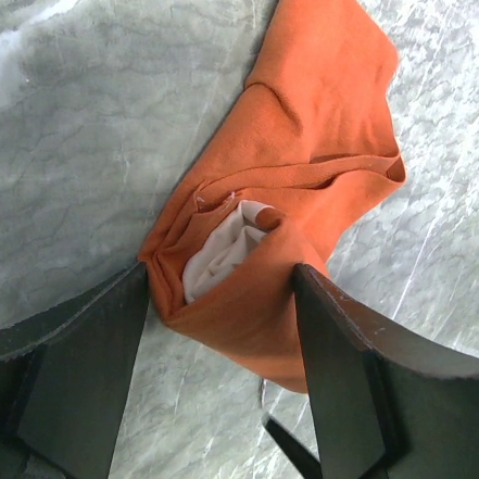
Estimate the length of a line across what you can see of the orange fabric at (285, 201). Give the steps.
True span ≈ 14.6 cm
Opposite edges: (209, 345), (378, 27)
Span in pixels = sqrt((378 - 209)^2 + (345 - 27)^2) = 360 px
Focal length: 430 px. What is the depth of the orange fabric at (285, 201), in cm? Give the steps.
Depth = focal length * true span / span in pixels = 430 * 14.6 / 360 = 17.4 cm
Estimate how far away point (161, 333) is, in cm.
16.6
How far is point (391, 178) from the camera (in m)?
0.199
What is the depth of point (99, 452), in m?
0.105
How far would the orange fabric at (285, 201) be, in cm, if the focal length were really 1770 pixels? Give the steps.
Depth = focal length * true span / span in pixels = 1770 * 14.6 / 360 = 71.8 cm
